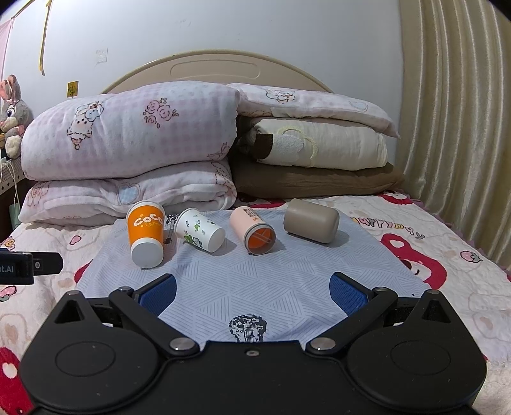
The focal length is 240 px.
Input: Tell me: right or left, which way does the orange cup near <144, 218> have to move to be centred across the width of the photo?
Output: Right.
Input: Looking through the camera, how would the orange cup near <144, 218> have to move, left/right, up/down and forward/back, to end up at the small white cup near <194, 228>? (Unit: cm)
Output: 9.7 cm right, 1.9 cm down and 1.0 cm forward.
Input: Please say whether the small white cup near <194, 228> is too wide for gripper fingers that open to 9 cm. (Y/N)
Output: N.
